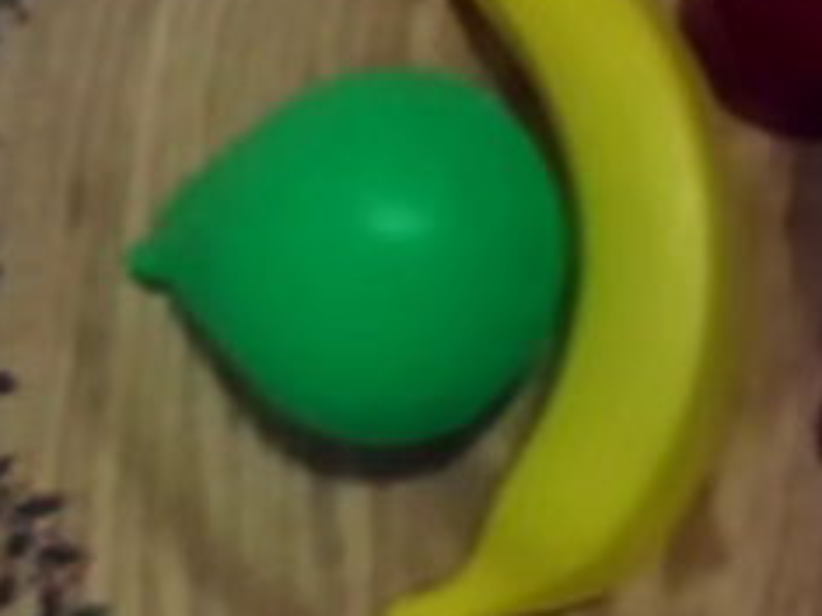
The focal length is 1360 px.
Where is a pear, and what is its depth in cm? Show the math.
Pixel: (358, 257)
Edges: (248, 386), (515, 119)
Span in the image = sqrt((515 - 248)**2 + (386 - 119)**2) = 378 px
Physical span ~ 6.9 cm
Depth = focal length * physical span / span in the image = 1360 * 6.9 / 378 = 24.8 cm
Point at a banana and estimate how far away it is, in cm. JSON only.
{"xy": [617, 453], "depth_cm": 25.1}
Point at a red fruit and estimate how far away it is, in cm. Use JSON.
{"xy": [813, 5], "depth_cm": 24.3}
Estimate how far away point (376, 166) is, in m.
0.234
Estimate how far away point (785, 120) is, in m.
0.275
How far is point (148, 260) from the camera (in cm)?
29.3
